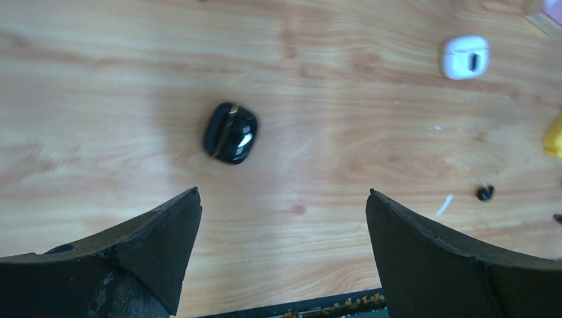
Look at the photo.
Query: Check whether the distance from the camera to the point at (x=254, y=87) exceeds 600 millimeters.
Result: No
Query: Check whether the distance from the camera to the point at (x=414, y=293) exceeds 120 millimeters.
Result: No
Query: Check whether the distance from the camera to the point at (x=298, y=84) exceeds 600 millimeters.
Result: No
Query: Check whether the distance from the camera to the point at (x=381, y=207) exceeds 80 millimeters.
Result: Yes
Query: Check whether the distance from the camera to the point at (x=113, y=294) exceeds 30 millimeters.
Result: Yes
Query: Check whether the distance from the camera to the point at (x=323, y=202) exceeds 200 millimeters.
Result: Yes
